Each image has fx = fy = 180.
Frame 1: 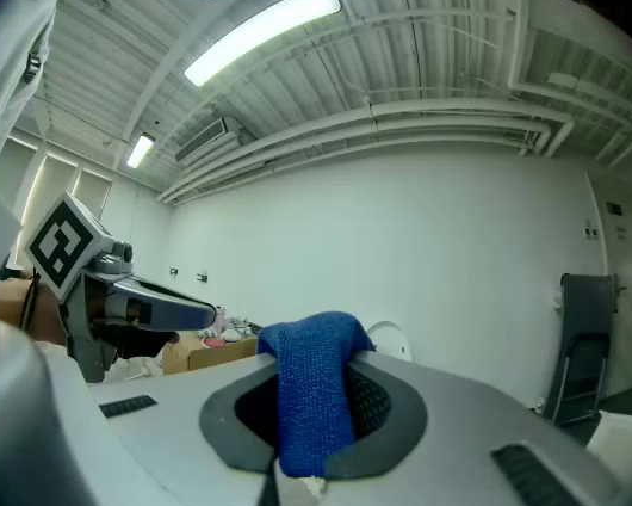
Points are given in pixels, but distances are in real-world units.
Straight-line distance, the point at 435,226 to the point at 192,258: 3.4m.
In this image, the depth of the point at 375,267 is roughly 1.4m.
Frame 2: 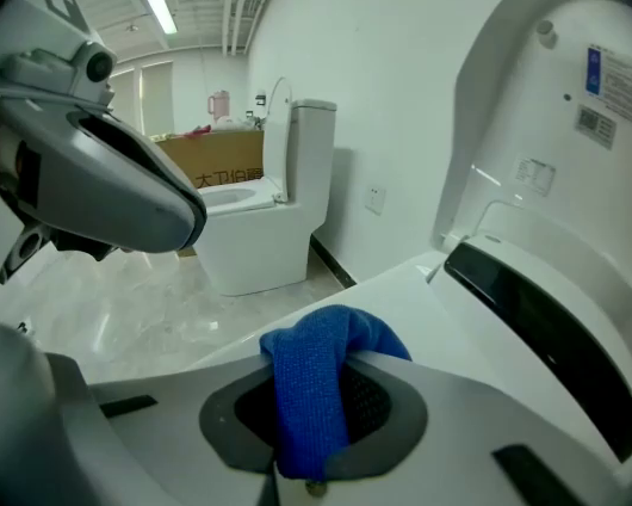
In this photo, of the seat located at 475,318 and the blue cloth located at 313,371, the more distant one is the seat.
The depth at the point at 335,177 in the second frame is 0.7m.
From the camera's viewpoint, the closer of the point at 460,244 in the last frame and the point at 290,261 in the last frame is the point at 460,244 in the last frame.
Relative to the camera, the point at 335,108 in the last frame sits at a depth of 0.5m.
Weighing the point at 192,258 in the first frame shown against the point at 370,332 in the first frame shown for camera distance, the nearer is the point at 370,332 in the first frame shown.
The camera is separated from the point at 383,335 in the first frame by 1.2m.
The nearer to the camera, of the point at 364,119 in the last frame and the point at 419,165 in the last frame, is the point at 419,165 in the last frame.
